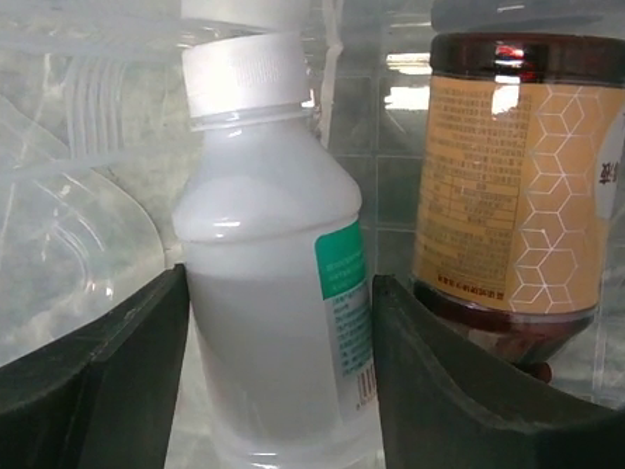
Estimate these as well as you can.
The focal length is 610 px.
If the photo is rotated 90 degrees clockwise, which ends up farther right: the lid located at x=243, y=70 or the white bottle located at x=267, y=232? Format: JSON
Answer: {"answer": "the lid"}
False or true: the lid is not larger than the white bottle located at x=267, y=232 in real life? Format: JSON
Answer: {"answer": "true"}
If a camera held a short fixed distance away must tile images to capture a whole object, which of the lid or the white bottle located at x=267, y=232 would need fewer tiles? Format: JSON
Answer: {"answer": "the lid"}
